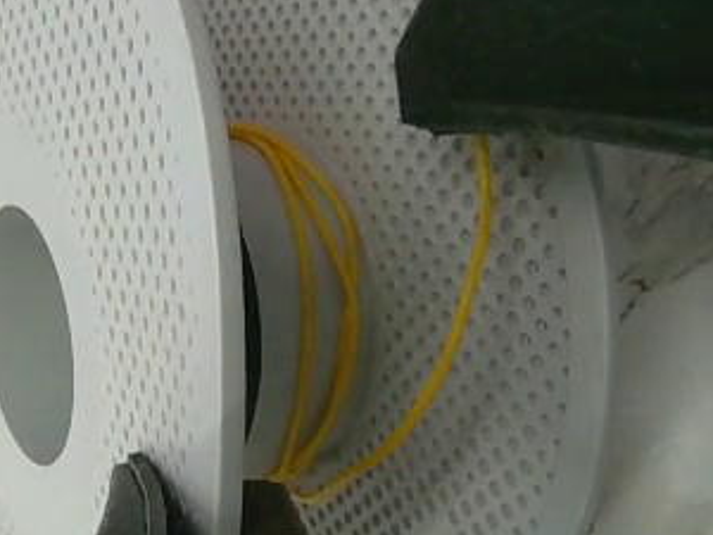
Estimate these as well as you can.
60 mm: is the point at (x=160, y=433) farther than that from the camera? Yes.
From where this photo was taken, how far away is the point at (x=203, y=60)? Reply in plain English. The image puts the point at (x=203, y=60) at a depth of 117 mm.
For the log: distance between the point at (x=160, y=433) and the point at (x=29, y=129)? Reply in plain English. The Euclidean distance from the point at (x=160, y=433) to the point at (x=29, y=129) measures 67 mm.
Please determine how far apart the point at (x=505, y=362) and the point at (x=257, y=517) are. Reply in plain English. The estimated distance from the point at (x=257, y=517) to the point at (x=505, y=362) is 79 mm.
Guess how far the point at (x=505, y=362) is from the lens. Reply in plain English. The camera sees the point at (x=505, y=362) at a depth of 183 mm.
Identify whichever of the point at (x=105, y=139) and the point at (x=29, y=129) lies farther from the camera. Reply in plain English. Between the point at (x=105, y=139) and the point at (x=29, y=129), the one lying at greater depth is the point at (x=29, y=129).
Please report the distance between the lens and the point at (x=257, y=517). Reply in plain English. The distance from the camera to the point at (x=257, y=517) is 117 mm.
